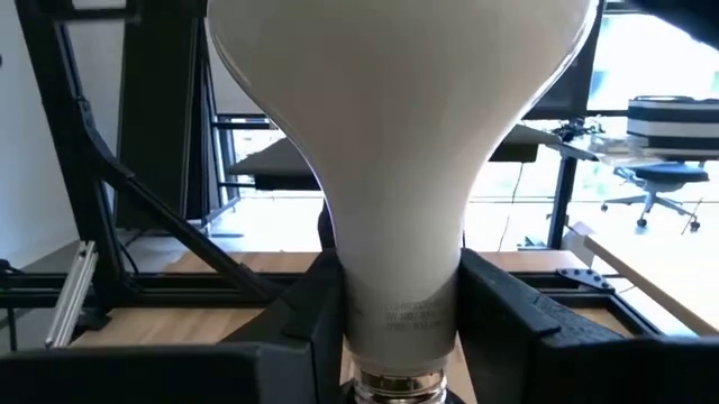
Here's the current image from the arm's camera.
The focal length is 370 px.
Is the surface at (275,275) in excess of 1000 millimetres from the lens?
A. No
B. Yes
A. No
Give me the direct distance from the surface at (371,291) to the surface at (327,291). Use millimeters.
15 millimetres.
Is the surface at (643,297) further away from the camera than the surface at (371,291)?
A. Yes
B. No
A. Yes
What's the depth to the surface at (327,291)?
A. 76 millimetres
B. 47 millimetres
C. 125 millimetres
A. 76 millimetres
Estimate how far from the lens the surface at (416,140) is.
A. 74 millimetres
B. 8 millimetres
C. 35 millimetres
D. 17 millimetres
A. 74 millimetres
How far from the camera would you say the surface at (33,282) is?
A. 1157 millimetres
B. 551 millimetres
B. 551 millimetres
